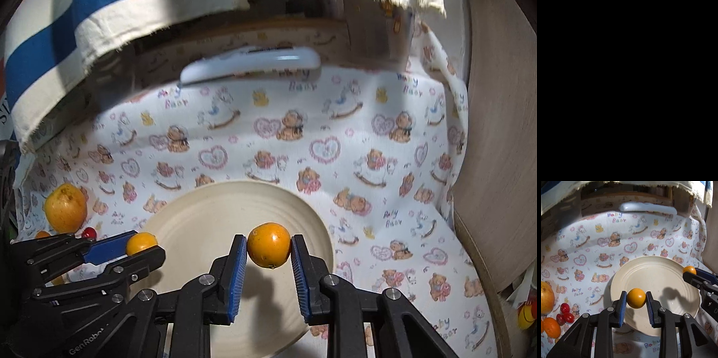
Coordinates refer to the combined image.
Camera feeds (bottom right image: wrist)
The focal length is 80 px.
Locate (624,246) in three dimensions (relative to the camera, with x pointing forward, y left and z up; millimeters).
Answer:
(200, 12, 56)

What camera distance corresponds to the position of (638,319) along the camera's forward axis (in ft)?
0.423

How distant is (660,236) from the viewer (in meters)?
0.212

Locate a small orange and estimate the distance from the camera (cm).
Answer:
[636,300], 9.9 cm

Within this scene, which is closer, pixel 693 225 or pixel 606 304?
pixel 606 304

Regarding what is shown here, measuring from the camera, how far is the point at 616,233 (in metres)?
0.167

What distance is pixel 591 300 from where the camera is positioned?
16.4 centimetres

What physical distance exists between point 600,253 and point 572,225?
0.312ft

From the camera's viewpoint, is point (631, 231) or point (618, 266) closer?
point (631, 231)

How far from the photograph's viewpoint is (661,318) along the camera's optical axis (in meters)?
0.063

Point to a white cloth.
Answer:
(638, 238)

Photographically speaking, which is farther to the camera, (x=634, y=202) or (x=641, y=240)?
(x=641, y=240)

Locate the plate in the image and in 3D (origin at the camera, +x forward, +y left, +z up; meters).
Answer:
[653,274], at (0.201, -0.059, -0.013)

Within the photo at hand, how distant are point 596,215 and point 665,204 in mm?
277

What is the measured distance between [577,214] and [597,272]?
159 mm

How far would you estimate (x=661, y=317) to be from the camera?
6.4cm

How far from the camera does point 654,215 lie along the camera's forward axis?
161 mm

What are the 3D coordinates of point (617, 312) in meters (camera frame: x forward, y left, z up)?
(0.071, 0.012, -0.040)

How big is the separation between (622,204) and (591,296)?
8.32 inches

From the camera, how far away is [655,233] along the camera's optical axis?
0.200 m
